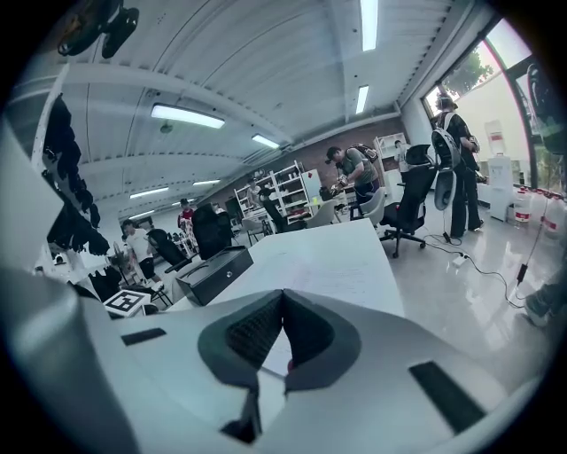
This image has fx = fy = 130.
<question>depth check: the spot at (200, 297) beyond the spot at (242, 134)? Write 1 for yes and 0 for no.</question>
<answer>0</answer>
<question>Does the camera see the spot at (283, 226) from a shorter distance than the spot at (242, 167)? Write 1 for yes and 0 for no.</question>
<answer>1</answer>
<question>How much further from the camera does the spot at (261, 113) appear to be than the spot at (389, 238)?</question>
<answer>Roughly 0.96 meters.</answer>
<question>Depth of the spot at (235, 210) from the viewer?</question>
<answer>Roughly 4.58 meters.</answer>
